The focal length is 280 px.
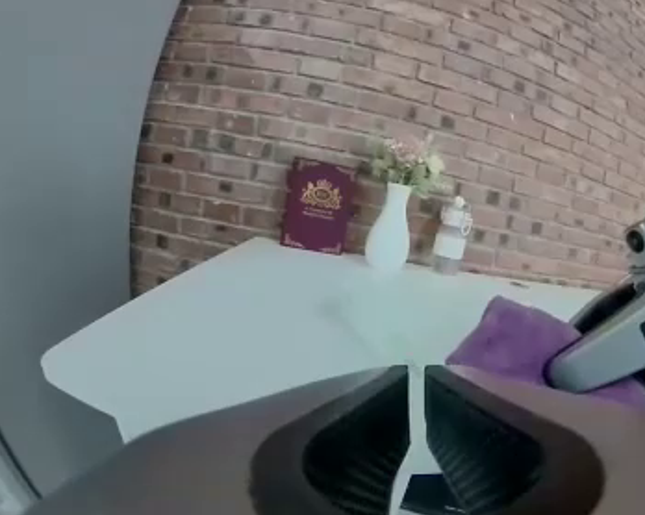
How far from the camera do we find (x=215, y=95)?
2.326 ft

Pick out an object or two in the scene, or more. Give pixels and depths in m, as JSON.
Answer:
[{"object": "cloth", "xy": [534, 334], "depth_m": 0.142}]

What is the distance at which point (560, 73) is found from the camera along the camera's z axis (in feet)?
1.798

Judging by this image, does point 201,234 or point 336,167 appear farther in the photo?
point 201,234

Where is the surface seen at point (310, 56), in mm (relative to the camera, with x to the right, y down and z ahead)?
(-61, -525, 654)

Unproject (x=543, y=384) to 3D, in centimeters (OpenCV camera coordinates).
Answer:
(12.7, 8.3, 12.8)

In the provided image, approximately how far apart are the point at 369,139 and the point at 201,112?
47.0cm

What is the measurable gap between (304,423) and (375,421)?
1.04 inches

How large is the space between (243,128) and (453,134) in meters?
0.567

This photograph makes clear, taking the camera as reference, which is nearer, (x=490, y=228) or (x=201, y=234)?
(x=490, y=228)

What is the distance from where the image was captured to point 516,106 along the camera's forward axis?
605 mm

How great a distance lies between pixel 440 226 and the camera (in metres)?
0.679

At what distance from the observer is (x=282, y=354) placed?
30.2 cm

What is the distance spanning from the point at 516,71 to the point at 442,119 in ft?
0.976

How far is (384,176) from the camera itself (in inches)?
24.75

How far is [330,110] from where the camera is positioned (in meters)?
0.684

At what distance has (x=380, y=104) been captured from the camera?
26.11 inches
